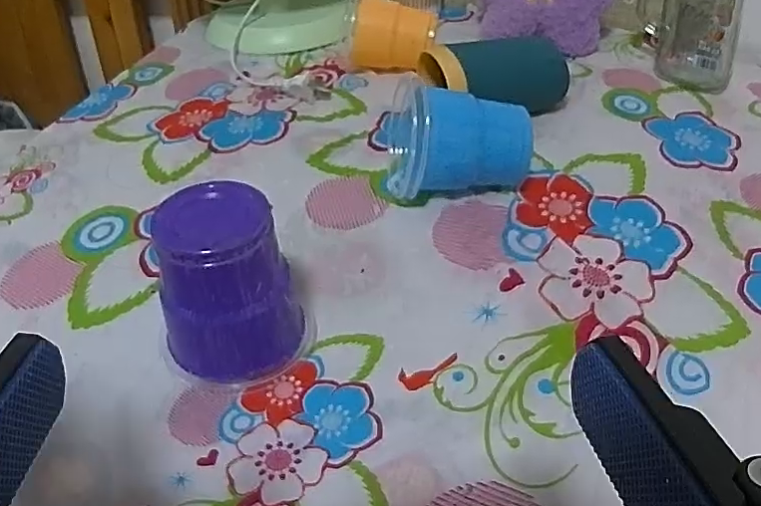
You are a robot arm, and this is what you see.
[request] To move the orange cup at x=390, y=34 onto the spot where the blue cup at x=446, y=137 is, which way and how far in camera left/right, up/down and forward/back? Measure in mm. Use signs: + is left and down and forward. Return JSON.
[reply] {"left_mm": -12, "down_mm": 97, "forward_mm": -167}
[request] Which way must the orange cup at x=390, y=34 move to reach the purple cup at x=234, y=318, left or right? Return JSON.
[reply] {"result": "left"}
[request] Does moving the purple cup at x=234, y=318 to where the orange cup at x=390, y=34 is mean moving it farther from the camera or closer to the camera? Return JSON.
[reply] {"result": "farther"}
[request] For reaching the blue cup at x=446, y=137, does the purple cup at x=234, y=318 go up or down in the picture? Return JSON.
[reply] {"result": "up"}
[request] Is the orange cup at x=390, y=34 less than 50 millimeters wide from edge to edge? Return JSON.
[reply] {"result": false}
